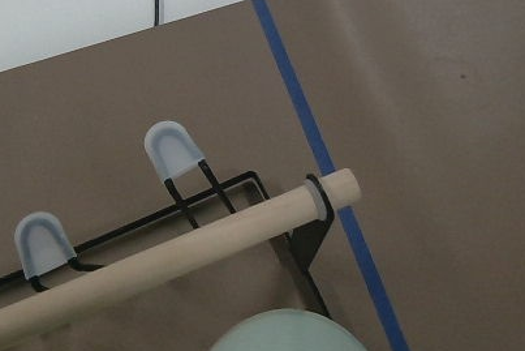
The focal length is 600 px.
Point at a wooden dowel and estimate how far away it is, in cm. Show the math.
Location: (35, 316)
Endpoints: (59, 285), (73, 319)
Size in pixels = √((73 - 59)² + (319 - 285)²) = 37 px
True size ≈ 1.3 cm
Distance = focal length · true size / size in pixels = 600 · 1.3 / 37 = 21.1 cm
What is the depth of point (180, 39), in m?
0.459
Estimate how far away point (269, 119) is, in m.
0.433
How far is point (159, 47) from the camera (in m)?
0.456
